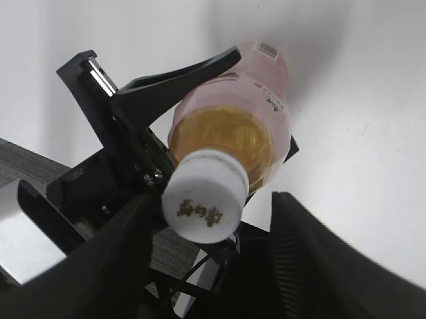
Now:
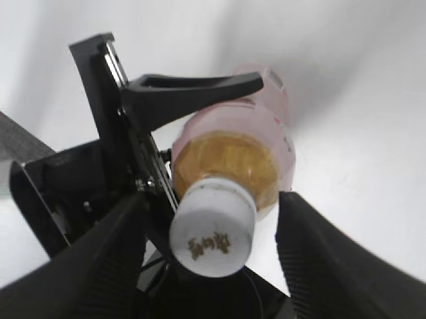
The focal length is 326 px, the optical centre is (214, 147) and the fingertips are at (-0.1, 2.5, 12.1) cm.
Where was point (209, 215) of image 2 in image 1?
[193, 183]
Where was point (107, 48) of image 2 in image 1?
[90, 65]
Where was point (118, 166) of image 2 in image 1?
[125, 167]
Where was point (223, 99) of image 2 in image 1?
[205, 79]
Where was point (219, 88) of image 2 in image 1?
[198, 71]
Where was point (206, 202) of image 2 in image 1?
[190, 172]
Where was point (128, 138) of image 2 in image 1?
[126, 139]
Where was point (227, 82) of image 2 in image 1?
[208, 63]
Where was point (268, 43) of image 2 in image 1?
[255, 19]
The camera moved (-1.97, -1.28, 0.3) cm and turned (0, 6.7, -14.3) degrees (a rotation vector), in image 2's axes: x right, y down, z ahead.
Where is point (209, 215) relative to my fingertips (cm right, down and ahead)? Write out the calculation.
In image 1: (193, 183)
Lens distortion: small
With the camera's turn undone = (193, 183) rotated by (0, -6.7, 14.3) degrees = (146, 172)
Disparity in x = 146 - 209 = -63 px
Pixels from centre = 146 - 214 = -68 px
Depth = (focal length · move right - pixels from centre · move ahead) / disparity = (326 · (-1.97) - (-68) · 0.3) / (-63) = (-642.22 - (-20.4)) / (-63) = -621.82 / (-63) = 9.9 cm
Right of the camera = (x - centre x) · depth / focal length = (209 - 214) · 9.9 / 326 = -0.2 cm
Down from the camera = (y - centre y) · depth / focal length = (215 - 147) · 9.9 / 326 = 2.1 cm
Offset = (right, down, depth) - fingertips = (-0.2, 2.1, 9.9) - (-0.1, 2.5, 12.1) = (-0.1, -0.4, -2.2) cm
Between the fingers? maybe
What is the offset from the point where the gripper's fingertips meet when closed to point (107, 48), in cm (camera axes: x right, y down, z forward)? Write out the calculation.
In image 1: (90, 65)
Lens distortion: small
With the camera's turn undone = (90, 65) rotated by (0, -6.7, 14.3) degrees = (70, 27)
Disparity in x = 70 - 107 = -37 px
Pixels from centre = 70 - 214 = -144 px
Depth = (focal length · move right - pixels from centre · move ahead) / disparity = (326 · (-1.97) - (-144) · 0.3) / (-37) = (-642.22 - (-43.2)) / (-37) = -599.02 / (-37) = 16.2 cm
Right of the camera = (x - centre x) · depth / focal length = (107 - 214) · 16.2 / 326 = -5.3 cm
Down from the camera = (y - centre y) · depth / focal length = (48 - 147) · 16.2 / 326 = -4.9 cm
Offset = (right, down, depth) - fingertips = (-5.3, -4.9, 16.2) - (-0.1, 2.5, 12.1) = (-5.2, -7.4, 4.1) cm
Between the fingers? no
